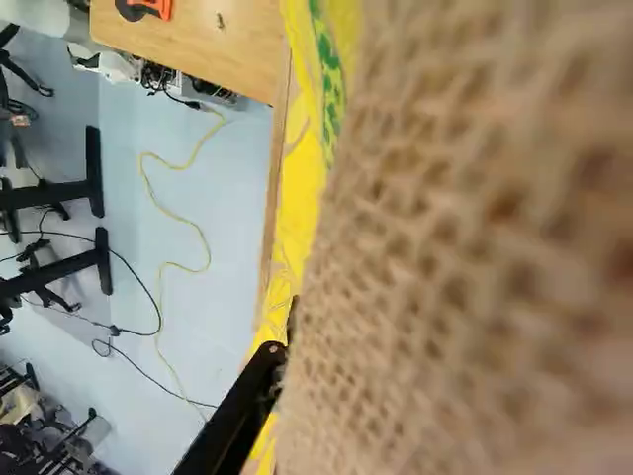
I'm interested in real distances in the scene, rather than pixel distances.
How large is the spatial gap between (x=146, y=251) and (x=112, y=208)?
33.6 cm

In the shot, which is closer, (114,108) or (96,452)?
(114,108)

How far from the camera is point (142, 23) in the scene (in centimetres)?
41.6

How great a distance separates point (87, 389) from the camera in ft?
7.565

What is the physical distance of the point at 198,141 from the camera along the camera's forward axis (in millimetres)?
1182

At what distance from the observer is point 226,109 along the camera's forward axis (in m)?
1.098

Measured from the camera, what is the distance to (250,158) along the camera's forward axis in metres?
1.151

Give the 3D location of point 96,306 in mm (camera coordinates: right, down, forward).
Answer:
(-1789, 463, 1813)

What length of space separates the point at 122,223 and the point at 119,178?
11.08 inches

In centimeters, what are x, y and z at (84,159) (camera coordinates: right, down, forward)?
(-144.7, -52.3, 138.3)

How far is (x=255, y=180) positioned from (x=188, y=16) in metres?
0.801

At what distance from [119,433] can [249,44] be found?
12.293ft

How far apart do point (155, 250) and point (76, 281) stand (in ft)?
3.042

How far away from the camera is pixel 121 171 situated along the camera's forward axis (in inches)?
53.24

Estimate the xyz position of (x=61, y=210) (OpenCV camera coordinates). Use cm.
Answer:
(-179.3, -24.9, 156.0)

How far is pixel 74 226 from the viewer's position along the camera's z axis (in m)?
1.580

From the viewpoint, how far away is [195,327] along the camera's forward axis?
63.11 inches

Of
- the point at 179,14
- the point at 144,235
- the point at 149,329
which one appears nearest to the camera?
the point at 179,14

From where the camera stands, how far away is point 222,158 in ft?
3.892

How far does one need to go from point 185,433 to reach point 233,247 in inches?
77.04

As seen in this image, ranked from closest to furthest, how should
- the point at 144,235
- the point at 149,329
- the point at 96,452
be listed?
the point at 144,235 → the point at 149,329 → the point at 96,452

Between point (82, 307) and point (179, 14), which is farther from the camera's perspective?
point (82, 307)

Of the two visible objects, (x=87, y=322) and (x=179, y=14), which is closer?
(x=179, y=14)
